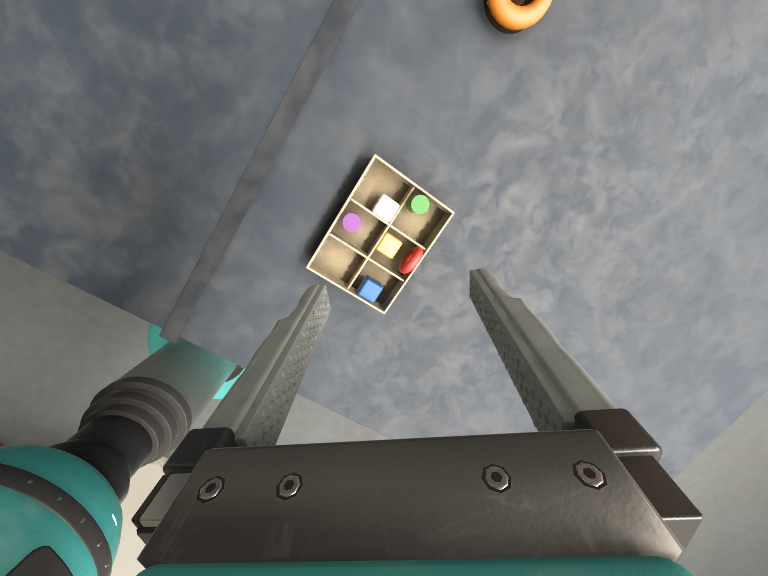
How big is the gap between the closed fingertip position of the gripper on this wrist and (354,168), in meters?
0.26

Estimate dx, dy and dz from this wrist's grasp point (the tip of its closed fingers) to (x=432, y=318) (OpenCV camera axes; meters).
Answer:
(0.065, 0.044, 0.268)

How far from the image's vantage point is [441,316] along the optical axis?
437mm

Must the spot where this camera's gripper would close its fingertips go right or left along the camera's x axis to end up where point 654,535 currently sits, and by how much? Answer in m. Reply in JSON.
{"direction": "right", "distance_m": 0.030}

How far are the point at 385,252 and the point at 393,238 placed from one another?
0.067ft

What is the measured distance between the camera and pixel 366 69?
0.34 meters

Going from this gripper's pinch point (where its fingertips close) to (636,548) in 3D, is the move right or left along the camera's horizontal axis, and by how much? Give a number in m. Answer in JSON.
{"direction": "right", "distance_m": 0.027}

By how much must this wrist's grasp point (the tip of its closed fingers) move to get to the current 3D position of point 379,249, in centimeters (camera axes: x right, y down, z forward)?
(-1.4, -5.0, 20.5)

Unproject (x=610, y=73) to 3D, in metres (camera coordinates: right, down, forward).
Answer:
(0.282, -0.267, 0.364)

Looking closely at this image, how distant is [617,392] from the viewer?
0.51 metres

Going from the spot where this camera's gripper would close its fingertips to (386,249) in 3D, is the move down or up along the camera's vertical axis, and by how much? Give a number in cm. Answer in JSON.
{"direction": "up", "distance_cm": 5.1}

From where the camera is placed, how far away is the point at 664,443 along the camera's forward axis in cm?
54.8

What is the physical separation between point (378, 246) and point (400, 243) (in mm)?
28

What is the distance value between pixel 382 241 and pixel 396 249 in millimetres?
21

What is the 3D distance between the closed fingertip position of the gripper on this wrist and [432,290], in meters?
0.26

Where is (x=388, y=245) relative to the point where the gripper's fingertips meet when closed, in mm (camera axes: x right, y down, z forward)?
(-2, -55, 204)

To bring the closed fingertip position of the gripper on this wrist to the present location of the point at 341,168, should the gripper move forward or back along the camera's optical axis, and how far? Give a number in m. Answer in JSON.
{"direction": "forward", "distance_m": 0.200}

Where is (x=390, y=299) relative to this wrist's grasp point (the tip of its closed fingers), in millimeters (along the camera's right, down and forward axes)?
(1, 14, 229)

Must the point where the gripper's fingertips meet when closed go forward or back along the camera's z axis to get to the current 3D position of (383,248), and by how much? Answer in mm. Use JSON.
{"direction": "forward", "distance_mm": 205}

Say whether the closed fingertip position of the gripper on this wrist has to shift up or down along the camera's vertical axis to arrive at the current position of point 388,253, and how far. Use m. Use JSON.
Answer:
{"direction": "up", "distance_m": 0.046}
